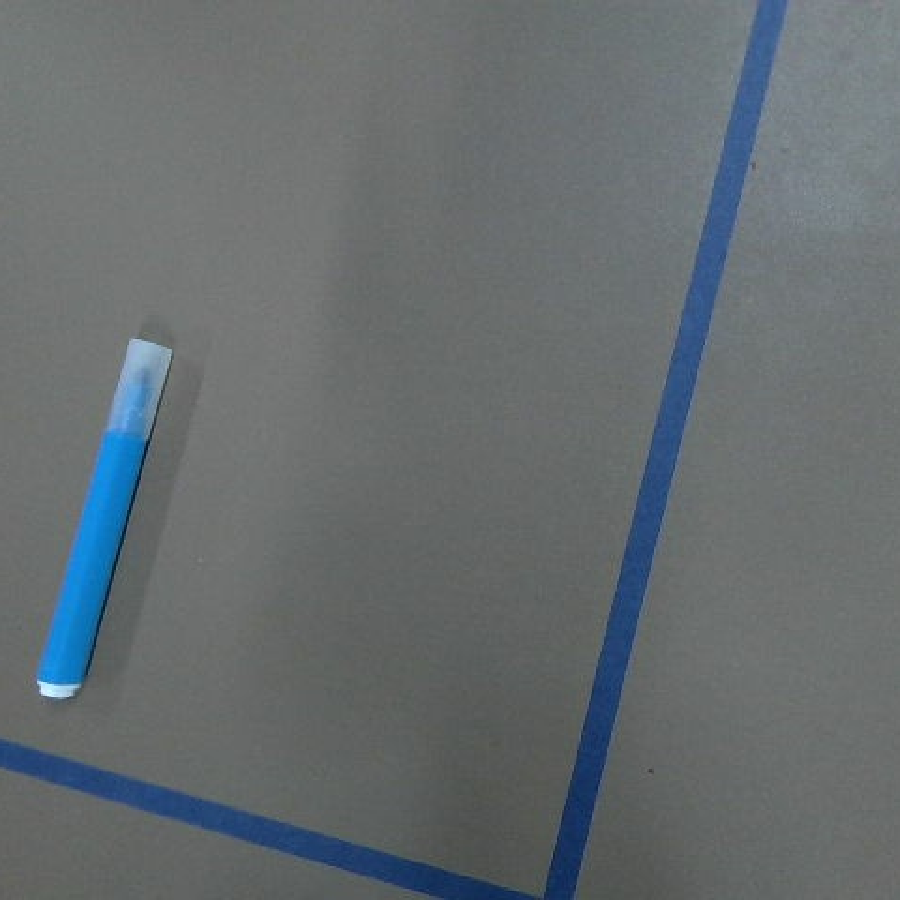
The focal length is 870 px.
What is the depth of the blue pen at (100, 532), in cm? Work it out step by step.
Physical size ~ 13.3 cm
Edges: (54, 699), (153, 343)
Size in the image = sqrt((153 - 54)**2 + (699 - 343)**2) = 370 px
Depth = focal length * physical size / size in the image = 870 * 13.3 / 370 = 31.3 cm
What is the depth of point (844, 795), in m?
0.290
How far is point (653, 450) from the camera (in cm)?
30.4
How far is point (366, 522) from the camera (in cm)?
31.4
